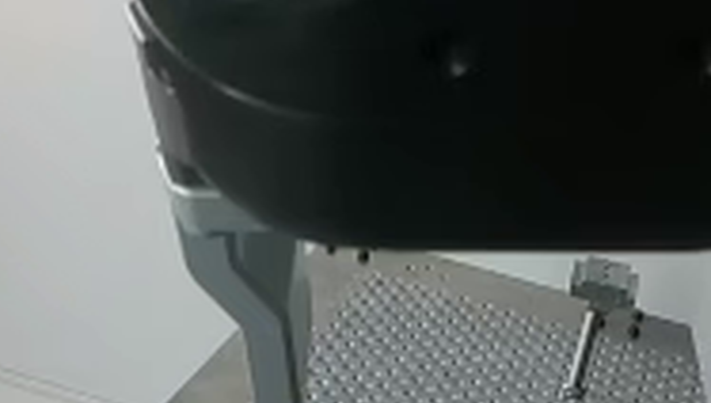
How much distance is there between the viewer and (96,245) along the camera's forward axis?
1.73 meters

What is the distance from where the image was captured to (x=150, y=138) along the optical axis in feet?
5.37

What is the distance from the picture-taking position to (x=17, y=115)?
1.69m

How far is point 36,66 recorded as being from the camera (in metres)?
1.65

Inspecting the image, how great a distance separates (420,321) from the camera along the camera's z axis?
913mm

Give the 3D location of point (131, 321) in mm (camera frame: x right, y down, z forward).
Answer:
(-341, 183, 1771)

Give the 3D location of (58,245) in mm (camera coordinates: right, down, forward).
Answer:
(-441, 67, 1757)

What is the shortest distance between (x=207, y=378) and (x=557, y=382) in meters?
0.26

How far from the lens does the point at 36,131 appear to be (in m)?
1.69

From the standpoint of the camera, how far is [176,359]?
177.2 cm

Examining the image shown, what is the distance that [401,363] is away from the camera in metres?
0.85

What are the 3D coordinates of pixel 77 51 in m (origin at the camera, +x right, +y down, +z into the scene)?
(-0.372, -0.199, 1.619)

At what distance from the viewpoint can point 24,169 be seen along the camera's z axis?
5.656 ft
